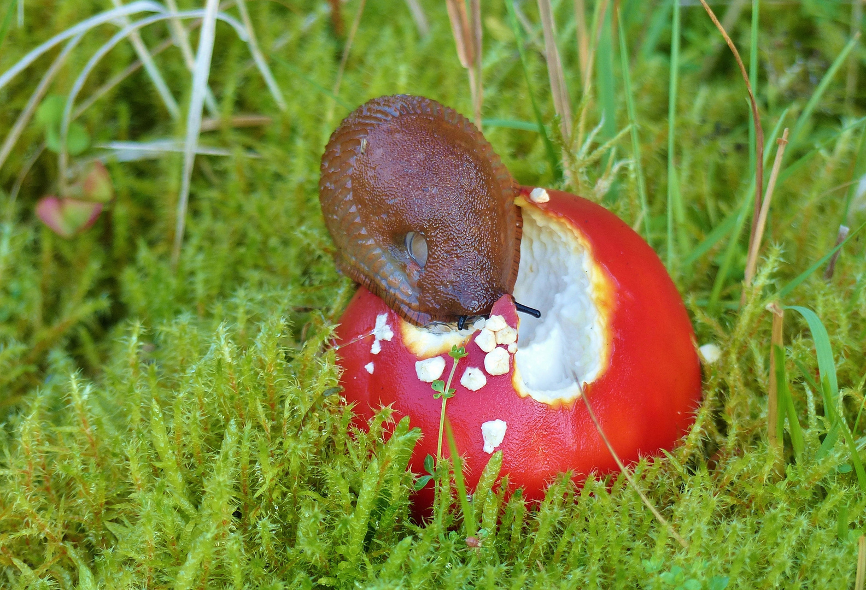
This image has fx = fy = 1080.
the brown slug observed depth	0.19 metres
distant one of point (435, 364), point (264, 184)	point (264, 184)
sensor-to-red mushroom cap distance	0.18 metres
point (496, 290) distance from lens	0.19 metres
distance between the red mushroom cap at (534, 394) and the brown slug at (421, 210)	0.04 metres
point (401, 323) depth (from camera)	0.19 metres
